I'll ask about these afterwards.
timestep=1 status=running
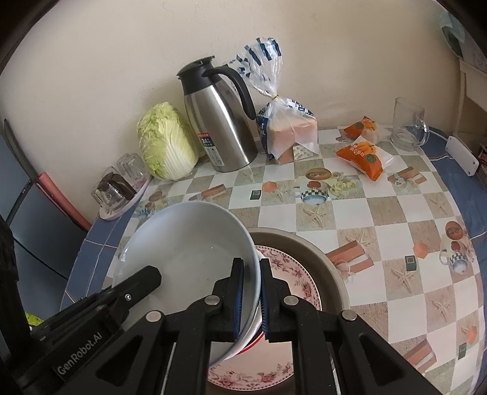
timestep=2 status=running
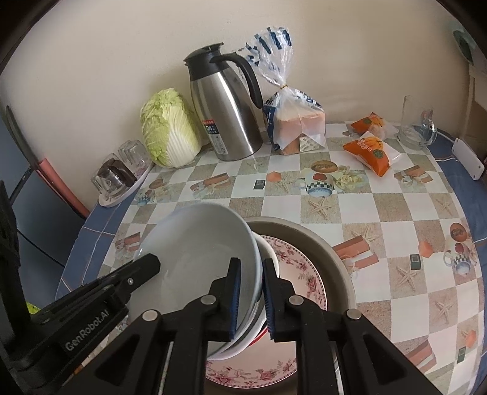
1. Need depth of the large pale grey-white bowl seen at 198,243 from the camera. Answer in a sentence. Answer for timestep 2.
It's about 15.3 cm away.
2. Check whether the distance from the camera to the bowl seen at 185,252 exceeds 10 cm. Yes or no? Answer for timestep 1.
Yes.
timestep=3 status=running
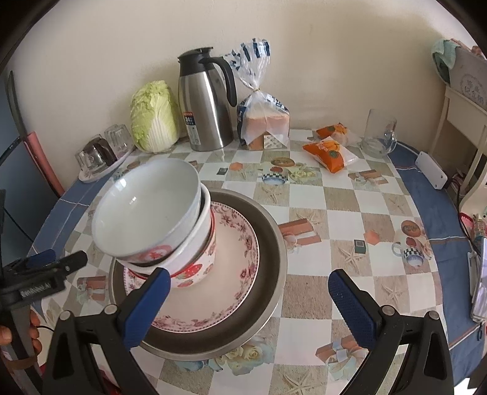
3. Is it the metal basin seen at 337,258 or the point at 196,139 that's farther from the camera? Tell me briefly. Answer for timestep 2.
Looks like the point at 196,139.
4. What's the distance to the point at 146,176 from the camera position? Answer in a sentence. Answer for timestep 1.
The depth is 59.3 cm.
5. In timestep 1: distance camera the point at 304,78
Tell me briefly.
39.5 cm from the camera.
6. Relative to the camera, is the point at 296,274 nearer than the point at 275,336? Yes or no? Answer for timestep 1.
No.
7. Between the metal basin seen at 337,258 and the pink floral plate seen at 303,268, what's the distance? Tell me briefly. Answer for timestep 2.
Straight line: 3.9 cm.
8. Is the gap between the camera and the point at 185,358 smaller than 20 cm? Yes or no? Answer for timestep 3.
Yes.
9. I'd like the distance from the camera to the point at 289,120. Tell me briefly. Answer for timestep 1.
Around 34.5 cm.
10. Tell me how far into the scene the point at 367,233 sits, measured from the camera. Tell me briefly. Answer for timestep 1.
Approximately 24.8 cm.
